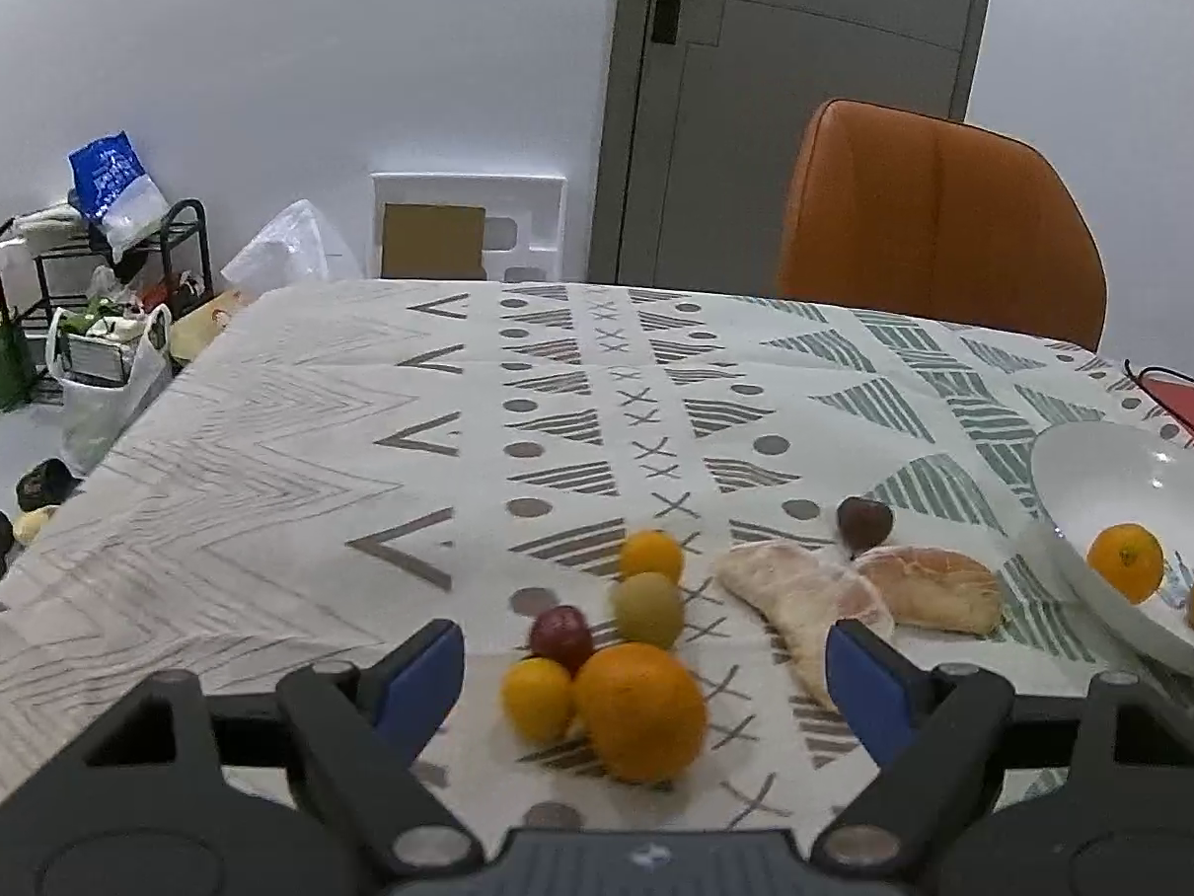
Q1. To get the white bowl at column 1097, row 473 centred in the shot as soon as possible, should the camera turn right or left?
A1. right

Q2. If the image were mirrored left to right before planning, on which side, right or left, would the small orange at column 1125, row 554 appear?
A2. left

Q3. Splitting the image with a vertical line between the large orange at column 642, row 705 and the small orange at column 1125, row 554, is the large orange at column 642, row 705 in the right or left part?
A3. left

